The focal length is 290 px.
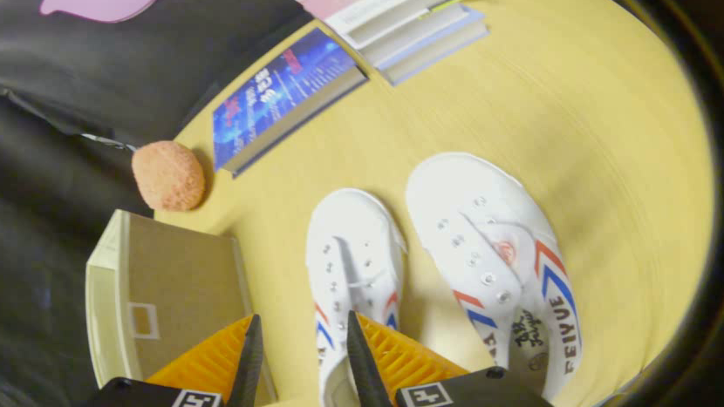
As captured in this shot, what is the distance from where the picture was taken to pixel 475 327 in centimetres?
16.5

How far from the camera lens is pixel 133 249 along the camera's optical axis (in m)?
0.211

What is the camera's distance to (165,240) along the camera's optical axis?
0.255 m

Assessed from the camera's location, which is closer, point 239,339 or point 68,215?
point 239,339

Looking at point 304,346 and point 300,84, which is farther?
point 300,84

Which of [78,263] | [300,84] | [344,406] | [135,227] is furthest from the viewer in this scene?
[78,263]

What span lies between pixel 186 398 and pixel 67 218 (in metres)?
0.745

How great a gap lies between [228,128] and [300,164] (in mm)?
165

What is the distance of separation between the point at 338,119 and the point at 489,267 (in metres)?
0.271

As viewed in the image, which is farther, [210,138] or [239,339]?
[210,138]

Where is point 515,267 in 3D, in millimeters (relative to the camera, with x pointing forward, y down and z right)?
(169, 48, 106)

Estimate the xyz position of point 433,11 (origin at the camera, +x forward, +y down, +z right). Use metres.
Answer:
(0.251, -0.250, 0.099)

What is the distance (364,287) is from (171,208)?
37.9 centimetres

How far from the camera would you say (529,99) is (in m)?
0.238

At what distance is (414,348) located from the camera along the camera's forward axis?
10.5cm

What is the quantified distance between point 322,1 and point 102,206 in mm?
742

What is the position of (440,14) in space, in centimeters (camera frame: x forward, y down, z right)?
(25.4, -24.9, 10.8)

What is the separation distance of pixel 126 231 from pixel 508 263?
1.106ft

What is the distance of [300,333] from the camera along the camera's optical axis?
0.884ft

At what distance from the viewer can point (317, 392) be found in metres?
0.232

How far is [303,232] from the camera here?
0.316 meters

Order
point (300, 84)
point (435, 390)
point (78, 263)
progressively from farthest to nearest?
1. point (78, 263)
2. point (300, 84)
3. point (435, 390)

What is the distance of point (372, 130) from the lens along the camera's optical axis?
0.319 metres
